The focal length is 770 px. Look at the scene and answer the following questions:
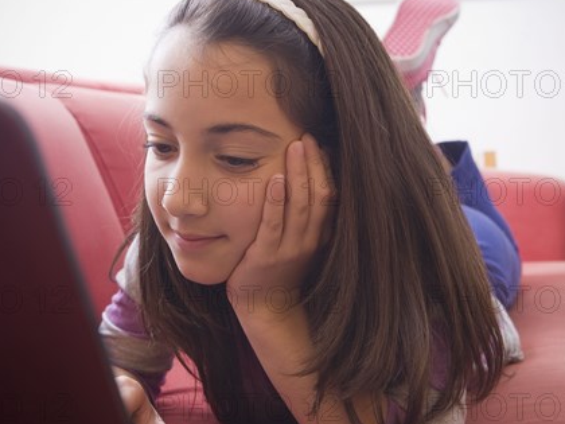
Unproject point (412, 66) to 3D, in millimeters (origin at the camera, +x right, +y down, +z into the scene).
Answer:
(257, -287, 1517)

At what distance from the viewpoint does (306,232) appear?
634mm

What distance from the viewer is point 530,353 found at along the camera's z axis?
94 cm

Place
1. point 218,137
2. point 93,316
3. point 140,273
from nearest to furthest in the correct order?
point 93,316 < point 218,137 < point 140,273

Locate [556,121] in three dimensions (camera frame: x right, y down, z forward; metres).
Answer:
(0.85, -0.28, 2.36)

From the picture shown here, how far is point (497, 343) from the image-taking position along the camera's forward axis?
0.73 metres

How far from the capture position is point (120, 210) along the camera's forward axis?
117 cm

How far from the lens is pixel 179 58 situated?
63 centimetres

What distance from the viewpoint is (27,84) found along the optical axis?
1131 mm

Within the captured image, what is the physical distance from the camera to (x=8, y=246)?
0.22 metres

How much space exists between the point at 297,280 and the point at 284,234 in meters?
0.06

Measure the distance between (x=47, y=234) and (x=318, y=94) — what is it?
0.46 meters

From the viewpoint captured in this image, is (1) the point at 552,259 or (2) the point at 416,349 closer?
(2) the point at 416,349

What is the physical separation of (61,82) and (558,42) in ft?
5.61

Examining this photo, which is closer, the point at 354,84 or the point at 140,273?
the point at 354,84

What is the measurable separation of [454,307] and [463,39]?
1.90m

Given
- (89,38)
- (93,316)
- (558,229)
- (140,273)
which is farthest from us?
(89,38)

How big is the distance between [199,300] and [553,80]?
1.90 m

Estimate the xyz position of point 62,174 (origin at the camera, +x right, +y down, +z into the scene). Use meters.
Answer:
(-0.28, -0.05, 0.96)

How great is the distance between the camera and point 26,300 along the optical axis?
9.0 inches

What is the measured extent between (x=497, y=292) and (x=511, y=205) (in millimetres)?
587

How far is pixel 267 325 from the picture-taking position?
624 mm
